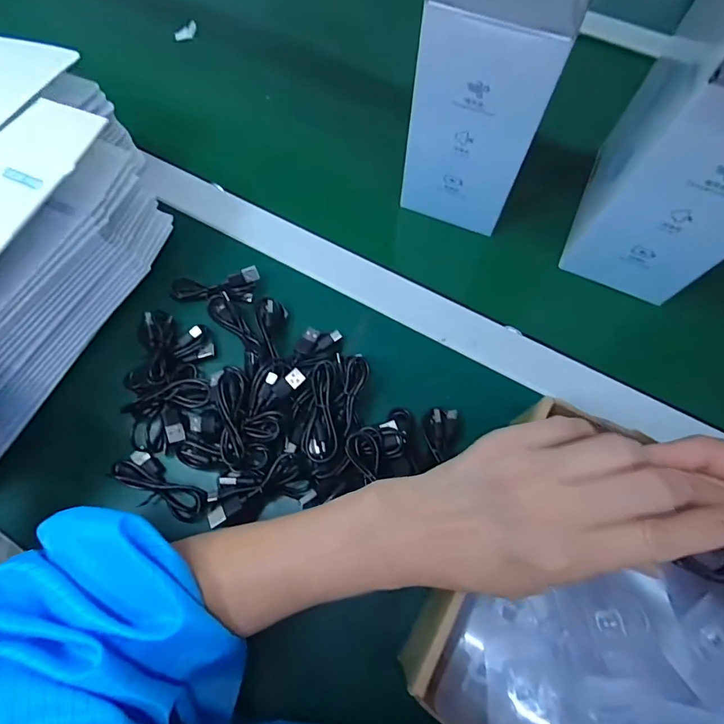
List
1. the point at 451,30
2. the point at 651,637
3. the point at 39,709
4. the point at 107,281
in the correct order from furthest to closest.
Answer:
the point at 107,281 → the point at 451,30 → the point at 651,637 → the point at 39,709

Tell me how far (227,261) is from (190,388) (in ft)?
0.421

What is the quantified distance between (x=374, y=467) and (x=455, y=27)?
29.4cm

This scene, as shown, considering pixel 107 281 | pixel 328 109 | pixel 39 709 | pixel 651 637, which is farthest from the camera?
pixel 328 109

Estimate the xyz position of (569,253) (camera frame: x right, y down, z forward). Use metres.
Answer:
(0.187, -0.098, 0.399)

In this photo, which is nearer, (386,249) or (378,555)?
(378,555)

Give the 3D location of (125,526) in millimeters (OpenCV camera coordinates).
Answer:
(-122, 85, 228)

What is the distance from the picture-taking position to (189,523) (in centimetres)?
32.7

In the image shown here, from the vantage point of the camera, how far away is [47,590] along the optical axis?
21.9 centimetres

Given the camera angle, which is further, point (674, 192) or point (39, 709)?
point (674, 192)

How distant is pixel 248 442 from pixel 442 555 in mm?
169

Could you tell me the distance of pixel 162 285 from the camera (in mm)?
387

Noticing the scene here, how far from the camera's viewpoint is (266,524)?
25.4 centimetres

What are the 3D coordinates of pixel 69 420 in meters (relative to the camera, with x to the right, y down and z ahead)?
(-0.235, 0.046, 0.352)

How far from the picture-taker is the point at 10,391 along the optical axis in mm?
325

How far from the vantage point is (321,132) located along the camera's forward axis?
476 millimetres

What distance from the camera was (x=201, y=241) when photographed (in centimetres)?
40.6

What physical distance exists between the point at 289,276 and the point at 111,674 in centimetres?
29.8

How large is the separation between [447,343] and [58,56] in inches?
15.56

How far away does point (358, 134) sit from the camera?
464 mm

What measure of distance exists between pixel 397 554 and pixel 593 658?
0.132 meters

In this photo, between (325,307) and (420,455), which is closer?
(420,455)

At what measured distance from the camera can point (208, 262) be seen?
400 mm
